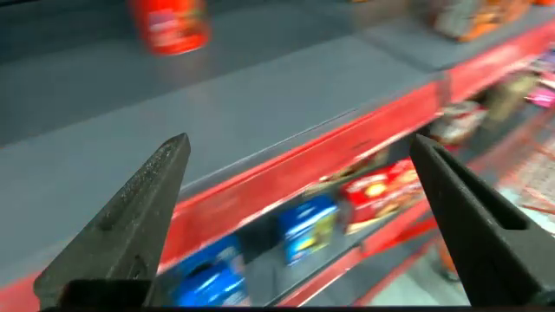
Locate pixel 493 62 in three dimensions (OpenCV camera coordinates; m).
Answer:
(0.266, -0.118, 0.353)

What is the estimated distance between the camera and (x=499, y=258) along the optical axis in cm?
7.5

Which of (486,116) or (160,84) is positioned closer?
(160,84)

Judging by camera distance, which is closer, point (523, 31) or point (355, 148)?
point (355, 148)

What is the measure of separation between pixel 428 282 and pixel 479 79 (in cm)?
89.6

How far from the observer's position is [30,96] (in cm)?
28.1

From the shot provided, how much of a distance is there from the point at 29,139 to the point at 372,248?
25.34 inches

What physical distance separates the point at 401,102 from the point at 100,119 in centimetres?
28.1

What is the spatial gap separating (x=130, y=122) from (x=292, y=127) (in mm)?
141

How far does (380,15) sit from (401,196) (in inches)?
15.23

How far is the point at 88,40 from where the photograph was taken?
351mm

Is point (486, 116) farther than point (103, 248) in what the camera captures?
Yes

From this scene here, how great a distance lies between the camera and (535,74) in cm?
79.6

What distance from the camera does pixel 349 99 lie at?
10.62 inches

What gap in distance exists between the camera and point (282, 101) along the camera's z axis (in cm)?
26.9

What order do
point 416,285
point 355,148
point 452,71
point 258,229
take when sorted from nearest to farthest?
1. point 355,148
2. point 452,71
3. point 258,229
4. point 416,285

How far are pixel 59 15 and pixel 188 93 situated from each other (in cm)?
24.9

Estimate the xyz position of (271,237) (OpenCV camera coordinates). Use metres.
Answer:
(-0.010, 0.165, 0.612)

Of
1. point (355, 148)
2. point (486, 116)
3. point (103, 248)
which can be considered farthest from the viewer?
point (486, 116)

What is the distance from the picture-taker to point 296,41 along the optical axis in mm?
353

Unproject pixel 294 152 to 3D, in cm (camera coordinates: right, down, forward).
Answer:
(1.4, -0.5, 22.9)

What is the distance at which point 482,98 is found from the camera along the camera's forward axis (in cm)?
82.7

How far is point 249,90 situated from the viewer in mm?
282
